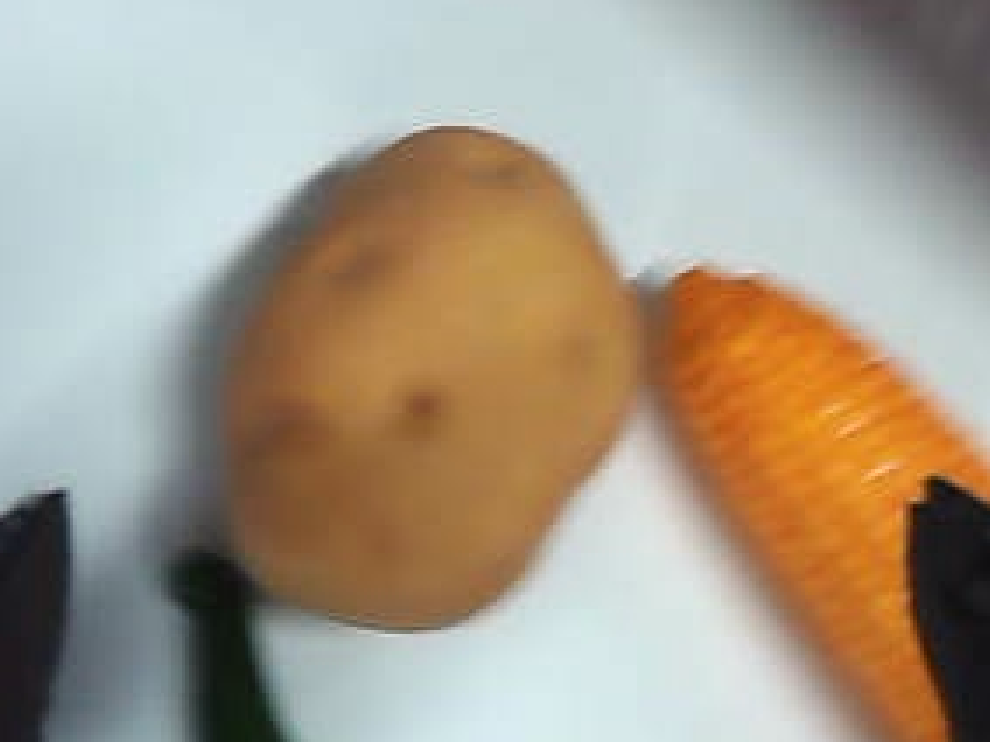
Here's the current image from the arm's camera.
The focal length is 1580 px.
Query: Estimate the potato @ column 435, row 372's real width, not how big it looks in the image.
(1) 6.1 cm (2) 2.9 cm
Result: (1) 6.1 cm
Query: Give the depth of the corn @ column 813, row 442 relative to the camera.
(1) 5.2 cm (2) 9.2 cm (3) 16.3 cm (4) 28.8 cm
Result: (4) 28.8 cm
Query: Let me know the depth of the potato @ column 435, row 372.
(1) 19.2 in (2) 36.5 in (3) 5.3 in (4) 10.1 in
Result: (4) 10.1 in
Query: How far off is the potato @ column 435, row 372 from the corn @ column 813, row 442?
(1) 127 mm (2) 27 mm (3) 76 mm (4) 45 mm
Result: (3) 76 mm
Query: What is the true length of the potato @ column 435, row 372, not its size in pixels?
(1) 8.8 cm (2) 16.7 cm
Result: (1) 8.8 cm
